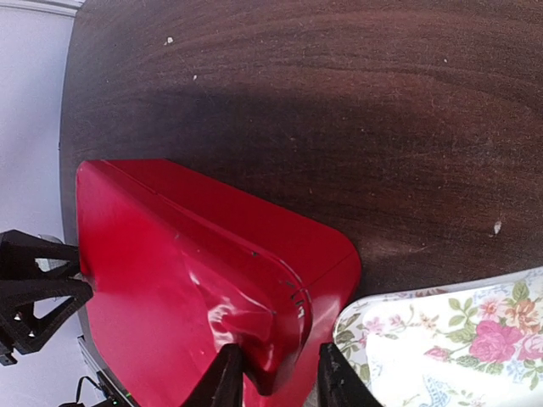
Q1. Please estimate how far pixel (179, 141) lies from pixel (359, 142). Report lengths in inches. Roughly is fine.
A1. 5in

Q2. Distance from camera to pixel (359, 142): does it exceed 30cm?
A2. no

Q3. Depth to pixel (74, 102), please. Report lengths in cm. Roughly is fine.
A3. 35cm

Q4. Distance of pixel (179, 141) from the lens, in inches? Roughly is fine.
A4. 8in

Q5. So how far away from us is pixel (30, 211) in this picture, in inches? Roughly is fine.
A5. 16in

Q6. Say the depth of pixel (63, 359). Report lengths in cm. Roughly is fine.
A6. 48cm

